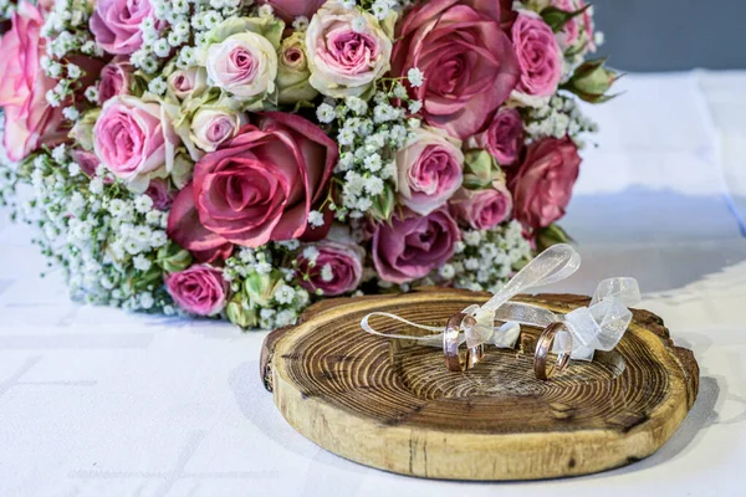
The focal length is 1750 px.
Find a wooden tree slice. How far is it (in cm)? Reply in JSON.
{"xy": [478, 401], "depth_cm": 64.1}
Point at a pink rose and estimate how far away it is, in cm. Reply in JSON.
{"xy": [254, 186], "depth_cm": 74.5}
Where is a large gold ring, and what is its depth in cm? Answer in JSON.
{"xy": [454, 344], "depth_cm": 68.1}
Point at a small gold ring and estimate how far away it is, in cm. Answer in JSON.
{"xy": [546, 349], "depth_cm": 66.8}
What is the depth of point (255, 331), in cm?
78.6
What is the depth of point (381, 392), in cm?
65.4
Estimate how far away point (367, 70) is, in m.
0.730
